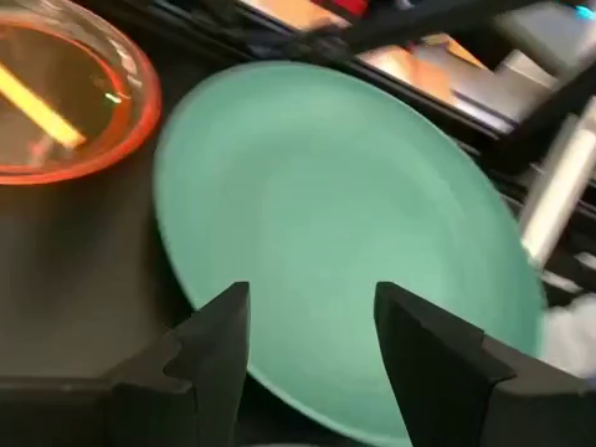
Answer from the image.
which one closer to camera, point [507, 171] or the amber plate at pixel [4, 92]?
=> The amber plate at pixel [4, 92].
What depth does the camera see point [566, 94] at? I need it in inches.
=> Around 12.9 inches.
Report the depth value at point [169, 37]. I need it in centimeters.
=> Around 28.9 centimeters.
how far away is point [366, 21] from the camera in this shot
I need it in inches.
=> Around 11.5 inches.
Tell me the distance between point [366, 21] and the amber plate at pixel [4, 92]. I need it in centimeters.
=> Around 23.8 centimeters.
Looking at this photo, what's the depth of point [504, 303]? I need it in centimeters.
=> Around 26.2 centimeters.
